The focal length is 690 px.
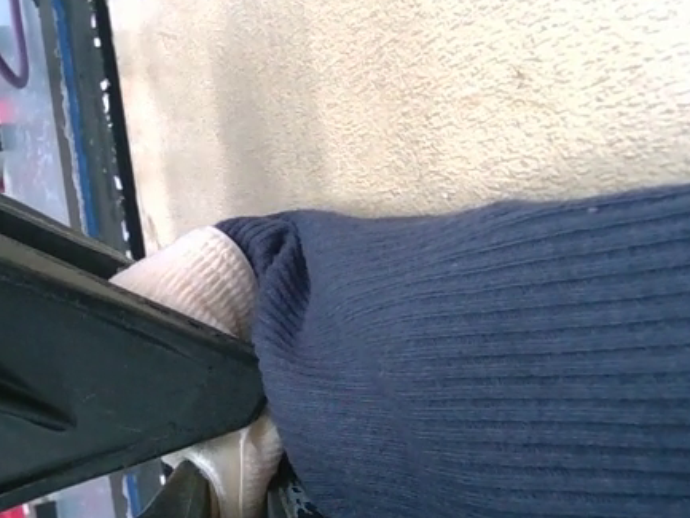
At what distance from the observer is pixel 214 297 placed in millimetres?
127

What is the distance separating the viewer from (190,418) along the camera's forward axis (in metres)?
0.12

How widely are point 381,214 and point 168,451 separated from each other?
0.183ft

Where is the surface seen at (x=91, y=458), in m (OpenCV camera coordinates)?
(-0.044, 0.035, 0.114)

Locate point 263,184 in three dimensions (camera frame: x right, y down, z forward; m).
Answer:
(-0.019, -0.017, 0.161)

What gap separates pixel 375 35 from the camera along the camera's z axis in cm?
11.6

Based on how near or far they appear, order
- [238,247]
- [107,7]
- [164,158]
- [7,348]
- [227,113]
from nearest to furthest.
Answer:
[7,348] → [238,247] → [227,113] → [164,158] → [107,7]

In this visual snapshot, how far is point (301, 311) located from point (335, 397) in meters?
0.02

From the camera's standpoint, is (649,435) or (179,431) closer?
(649,435)

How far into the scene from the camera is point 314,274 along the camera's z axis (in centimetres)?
12.4

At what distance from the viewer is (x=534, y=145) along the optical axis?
0.09 m

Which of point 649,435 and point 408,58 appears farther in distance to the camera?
point 408,58

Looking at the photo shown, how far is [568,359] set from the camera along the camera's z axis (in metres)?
0.08

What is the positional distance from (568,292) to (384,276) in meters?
0.03

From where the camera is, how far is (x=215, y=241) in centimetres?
13.4

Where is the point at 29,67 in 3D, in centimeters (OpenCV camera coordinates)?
(-20.6, -12.6, 43.6)

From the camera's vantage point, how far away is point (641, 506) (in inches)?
2.80

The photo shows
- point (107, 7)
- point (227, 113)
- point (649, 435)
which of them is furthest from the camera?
point (107, 7)

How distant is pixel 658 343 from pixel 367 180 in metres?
0.06

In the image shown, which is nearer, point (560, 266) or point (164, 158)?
point (560, 266)

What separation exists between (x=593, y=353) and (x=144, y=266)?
0.283 ft

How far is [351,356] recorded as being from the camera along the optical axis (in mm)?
107

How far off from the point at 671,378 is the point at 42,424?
9.3 cm
